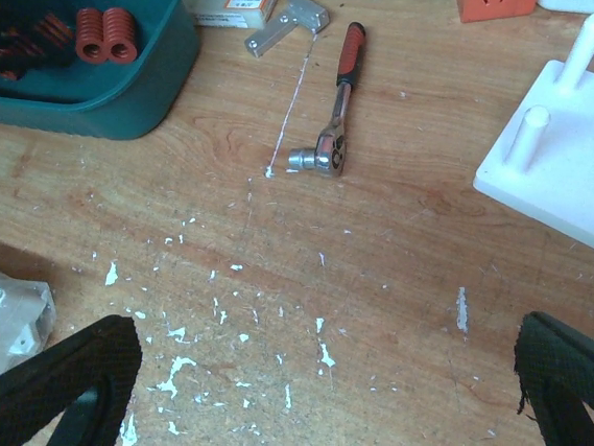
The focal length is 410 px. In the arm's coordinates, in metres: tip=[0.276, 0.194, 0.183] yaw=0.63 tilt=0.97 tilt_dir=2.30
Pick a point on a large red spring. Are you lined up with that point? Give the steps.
Large red spring: at (119, 22)
Going straight down, the gripper lands at: (374, 381)
Gap right in the image ≈ -0.232 m
Gap up in the image ≈ 0.325 m
Image right, in the arm's axes = (cos(yaw), sin(yaw)) = (cos(0.63), sin(0.63)) = (0.808, 0.589)
Image up, in the arm's axes = (-sin(yaw), cos(yaw)) = (-0.589, 0.808)
Move = gap right * image right + gap up * image up = -0.232 * (0.808, 0.589) + 0.325 * (-0.589, 0.808) = (-0.379, 0.126) m
Target = tip + move = (0.276, 0.194) + (-0.379, 0.126) = (-0.103, 0.320) m
Length of the move = sqrt((-0.379)^2 + 0.126^2) = 0.399 m
Lined up (within 0.02 m)? 0.399 >= 0.02, so no
